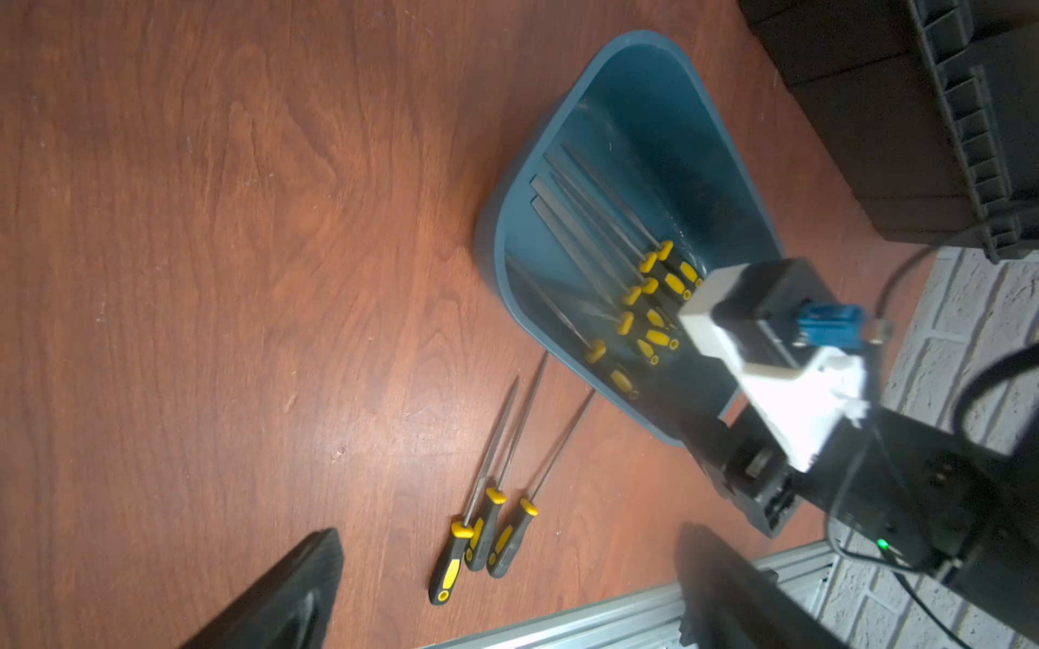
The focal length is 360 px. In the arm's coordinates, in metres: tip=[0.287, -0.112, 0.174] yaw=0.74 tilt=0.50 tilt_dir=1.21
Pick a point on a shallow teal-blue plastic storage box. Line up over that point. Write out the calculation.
Shallow teal-blue plastic storage box: at (636, 116)
Going straight down, the gripper lands at: (401, 353)
Gap right in the image: about 0.159 m
Gap up in the image: about 0.143 m
Image right, in the arm's axes = (cos(yaw), sin(yaw)) = (cos(0.74), sin(0.74)) = (0.738, 0.674)
Image up, in the arm's axes = (-sin(yaw), cos(yaw)) = (-0.674, 0.738)
Move = gap right * image right + gap up * image up = 0.159 * (0.738, 0.674) + 0.143 * (-0.674, 0.738) = (0.021, 0.213) m
Goal = tip + move = (0.287, -0.112) + (0.021, 0.213) = (0.308, 0.101) m
Length of the move = sqrt(0.021^2 + 0.213^2) = 0.214 m
Lined up to begin with (within 0.02 m)? 0.214 >= 0.02, so no
